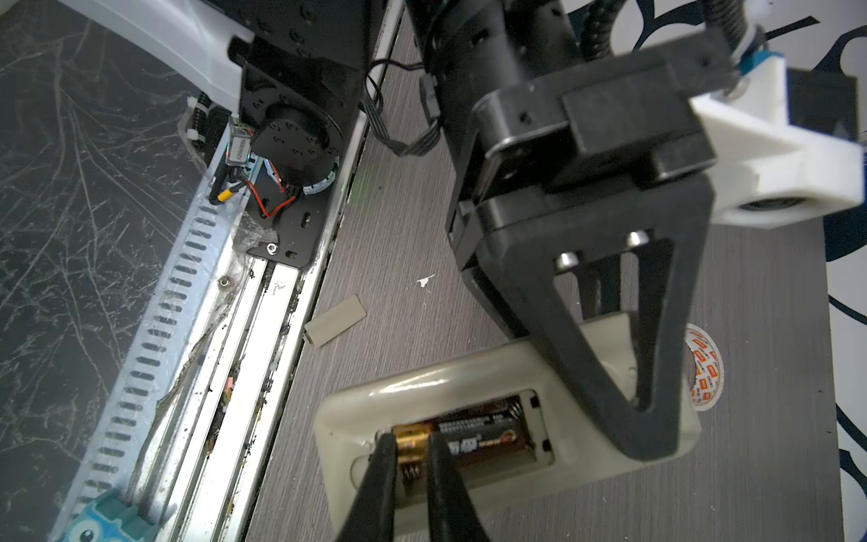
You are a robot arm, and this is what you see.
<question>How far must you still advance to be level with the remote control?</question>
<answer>17 millimetres</answer>
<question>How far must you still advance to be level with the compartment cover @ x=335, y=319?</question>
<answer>187 millimetres</answer>
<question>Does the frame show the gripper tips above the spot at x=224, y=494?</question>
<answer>yes</answer>
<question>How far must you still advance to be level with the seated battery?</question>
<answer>9 millimetres</answer>
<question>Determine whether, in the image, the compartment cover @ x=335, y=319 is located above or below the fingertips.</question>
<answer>above</answer>
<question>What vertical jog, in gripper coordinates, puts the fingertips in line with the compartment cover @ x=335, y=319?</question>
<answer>down by 83 millimetres</answer>
